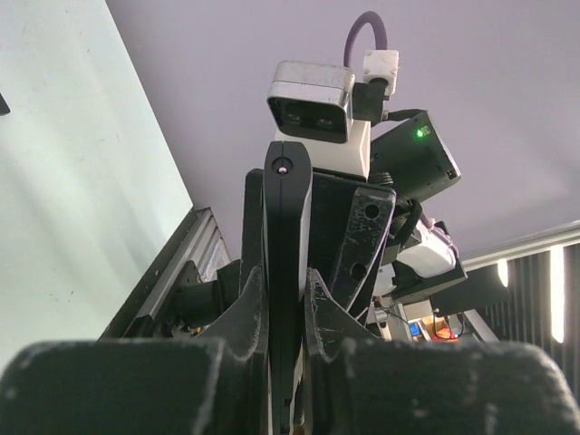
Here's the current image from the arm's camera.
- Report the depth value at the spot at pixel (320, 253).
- It's roughly 8.6 inches from the lens.
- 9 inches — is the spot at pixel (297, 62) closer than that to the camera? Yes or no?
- yes
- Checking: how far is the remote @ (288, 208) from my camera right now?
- I'd estimate 3.6 inches.
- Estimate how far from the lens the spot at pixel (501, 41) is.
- Somewhere near 25.5 inches.
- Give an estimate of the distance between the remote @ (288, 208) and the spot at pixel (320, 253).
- The distance is about 5.1 inches.
